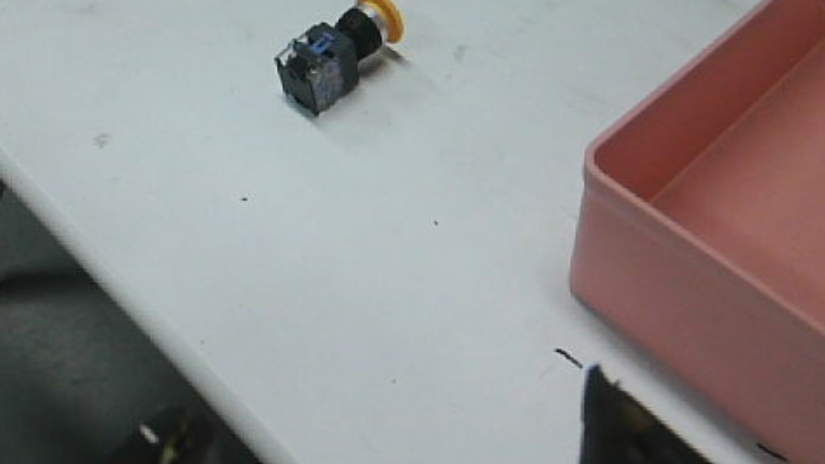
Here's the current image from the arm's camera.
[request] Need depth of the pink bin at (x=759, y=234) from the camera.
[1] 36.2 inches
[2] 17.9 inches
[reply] [2]
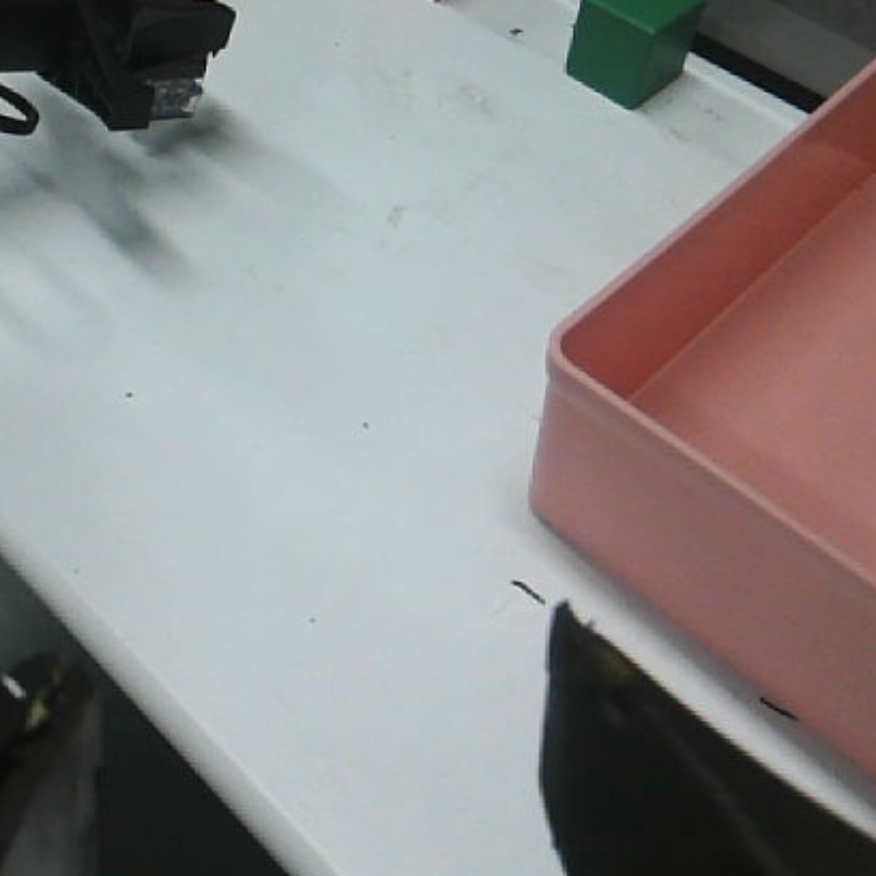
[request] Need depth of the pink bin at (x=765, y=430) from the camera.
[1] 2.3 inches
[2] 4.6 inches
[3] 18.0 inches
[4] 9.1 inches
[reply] [3]
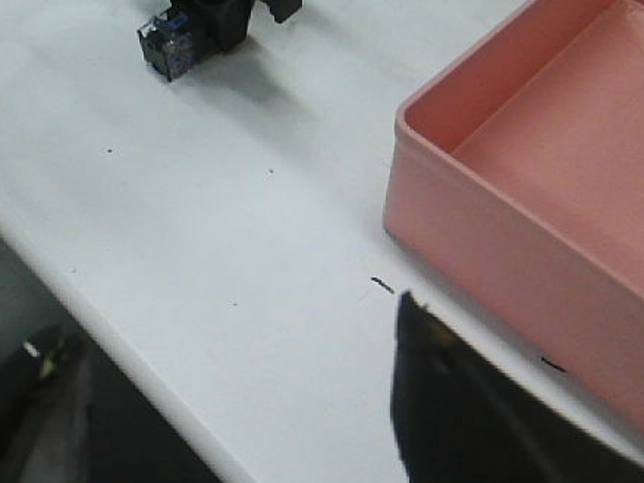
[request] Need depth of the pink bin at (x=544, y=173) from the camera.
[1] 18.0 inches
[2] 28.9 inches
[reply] [1]
